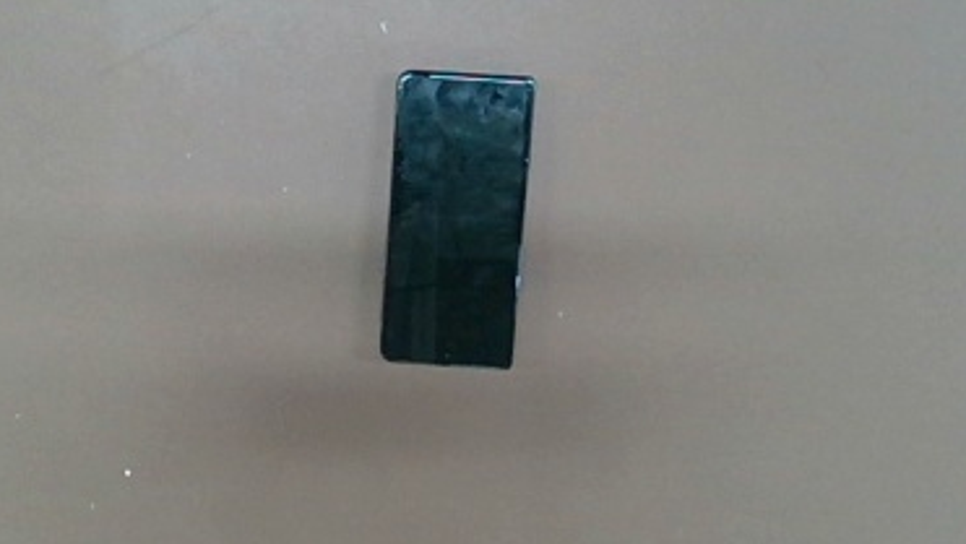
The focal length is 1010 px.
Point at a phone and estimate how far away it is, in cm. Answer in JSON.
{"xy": [462, 123], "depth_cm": 52.9}
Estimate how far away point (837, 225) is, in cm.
54.0
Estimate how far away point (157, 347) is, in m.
0.556
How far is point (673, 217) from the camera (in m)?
0.541
